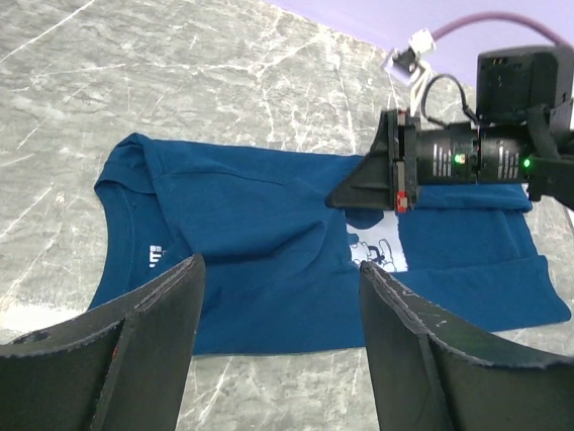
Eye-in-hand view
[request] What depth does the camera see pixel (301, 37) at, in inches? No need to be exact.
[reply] 24
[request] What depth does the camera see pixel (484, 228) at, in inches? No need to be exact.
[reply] 23
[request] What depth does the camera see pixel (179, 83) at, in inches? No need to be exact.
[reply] 19
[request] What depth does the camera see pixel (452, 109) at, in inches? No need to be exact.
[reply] 27
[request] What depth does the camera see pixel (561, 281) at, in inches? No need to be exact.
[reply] 24
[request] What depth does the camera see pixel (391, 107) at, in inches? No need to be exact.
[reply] 25
